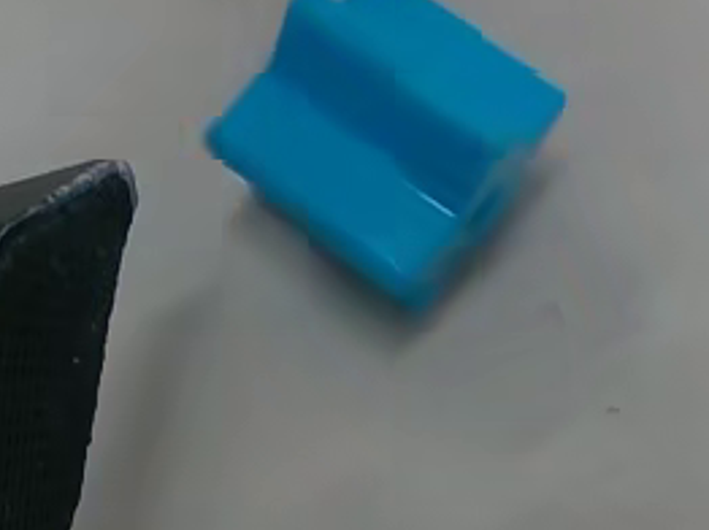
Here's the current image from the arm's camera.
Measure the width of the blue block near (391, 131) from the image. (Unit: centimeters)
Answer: 3 cm.
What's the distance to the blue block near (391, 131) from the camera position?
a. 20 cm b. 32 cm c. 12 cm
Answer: c
